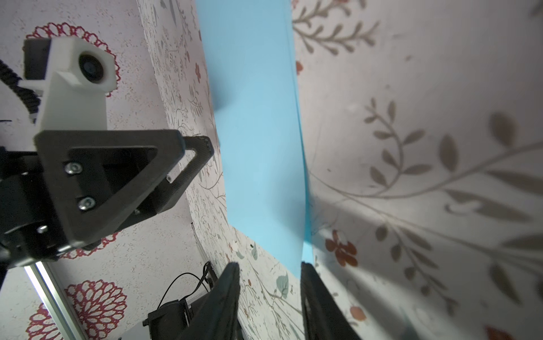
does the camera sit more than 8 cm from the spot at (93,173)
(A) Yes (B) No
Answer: A
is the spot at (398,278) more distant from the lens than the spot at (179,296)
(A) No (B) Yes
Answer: A
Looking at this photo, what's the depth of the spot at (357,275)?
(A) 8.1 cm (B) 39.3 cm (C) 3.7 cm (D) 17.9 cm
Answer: A
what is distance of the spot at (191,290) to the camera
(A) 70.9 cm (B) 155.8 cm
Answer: A
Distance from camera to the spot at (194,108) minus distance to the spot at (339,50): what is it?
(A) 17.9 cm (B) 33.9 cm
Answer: A
